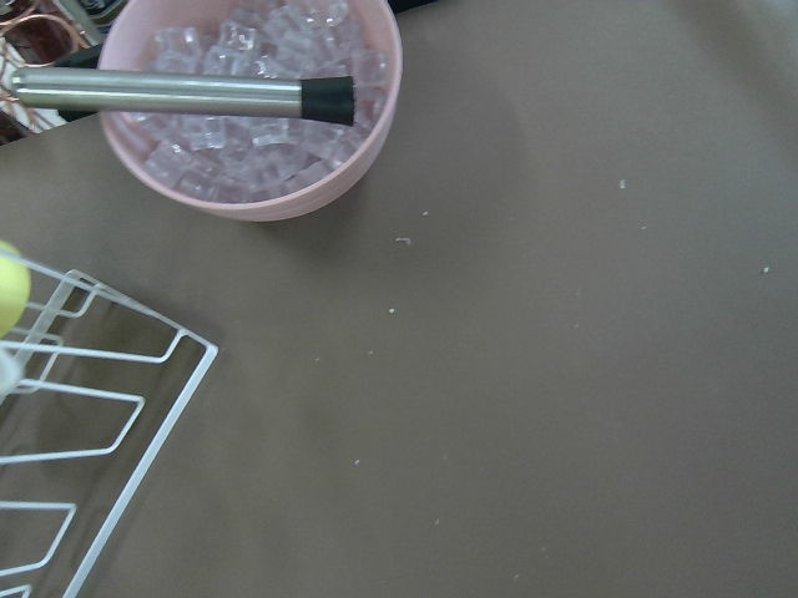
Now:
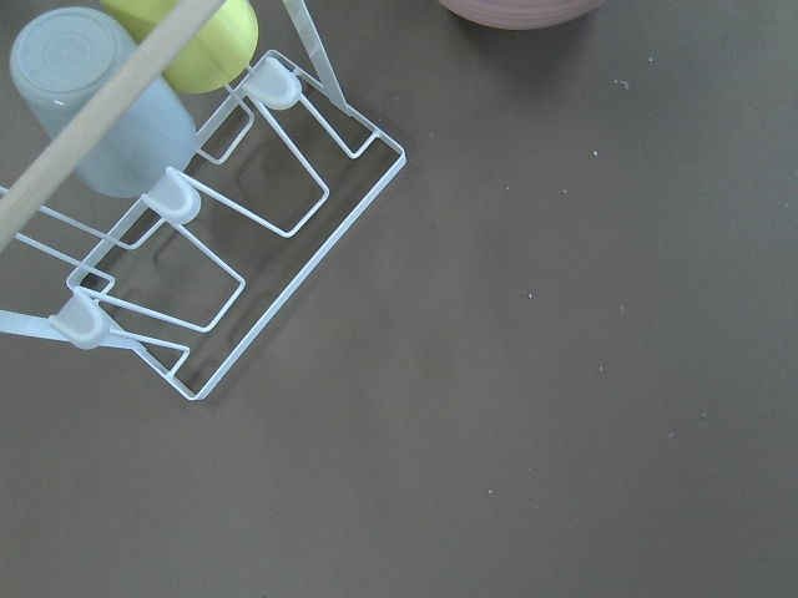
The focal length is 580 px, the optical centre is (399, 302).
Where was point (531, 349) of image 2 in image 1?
[364, 516]
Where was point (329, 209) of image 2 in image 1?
[149, 414]
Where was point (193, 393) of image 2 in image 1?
out of view
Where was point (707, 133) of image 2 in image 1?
[489, 271]
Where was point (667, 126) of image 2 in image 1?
[452, 271]
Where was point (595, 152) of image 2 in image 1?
[392, 309]
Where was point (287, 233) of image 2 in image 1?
[109, 449]
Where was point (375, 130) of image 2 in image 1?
[181, 329]
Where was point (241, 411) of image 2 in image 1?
out of view
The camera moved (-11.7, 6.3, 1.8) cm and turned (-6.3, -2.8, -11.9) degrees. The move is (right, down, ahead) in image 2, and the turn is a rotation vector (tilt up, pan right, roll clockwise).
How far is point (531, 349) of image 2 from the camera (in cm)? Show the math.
In image 1: (364, 516)
Lens distortion: small
With the camera's turn undone = (364, 516) rotated by (6.3, 2.8, 11.9) degrees = (358, 438)
Shift in x = 358 - 531 = -173 px
Pixels from centre = 358 - 399 = -41 px
Depth = (focal length * move right - pixels from centre * move ahead) / shift = (580 * (-11.7) - (-41) * 1.8) / (-173) = (-6786 - (-73.8)) / (-173) = -6712.2 / (-173) = 38.8 cm
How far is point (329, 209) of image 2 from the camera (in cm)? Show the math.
In image 1: (149, 414)
Lens distortion: small
With the camera's turn undone = (149, 414) rotated by (6.3, 2.8, 11.9) degrees = (174, 299)
Shift in x = 174 - 329 = -155 px
Pixels from centre = 174 - 399 = -225 px
Depth = (focal length * move right - pixels from centre * move ahead) / shift = (580 * (-11.7) - (-225) * 1.8) / (-155) = (-6786 - (-405)) / (-155) = -6381 / (-155) = 41.2 cm
